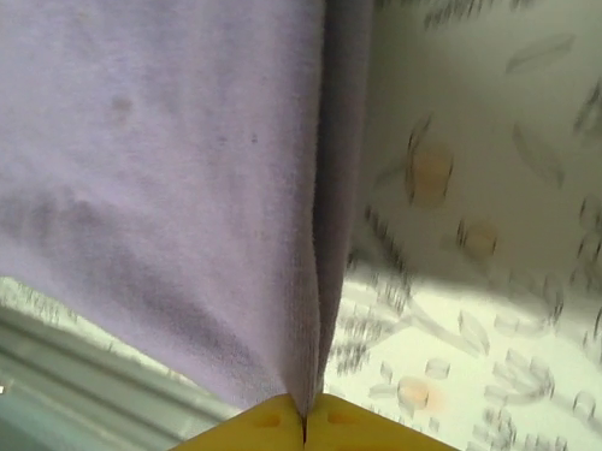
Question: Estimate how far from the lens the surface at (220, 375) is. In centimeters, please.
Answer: 15.1 centimeters, roughly.

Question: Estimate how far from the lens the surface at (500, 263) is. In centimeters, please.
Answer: That's 10.5 centimeters.

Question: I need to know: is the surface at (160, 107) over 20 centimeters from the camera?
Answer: No.

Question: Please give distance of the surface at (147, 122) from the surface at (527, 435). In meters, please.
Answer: Somewhere around 0.135 meters.

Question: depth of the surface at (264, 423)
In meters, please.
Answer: Its depth is about 0.078 meters.

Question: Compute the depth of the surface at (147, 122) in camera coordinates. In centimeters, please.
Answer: It's about 13.5 centimeters away.

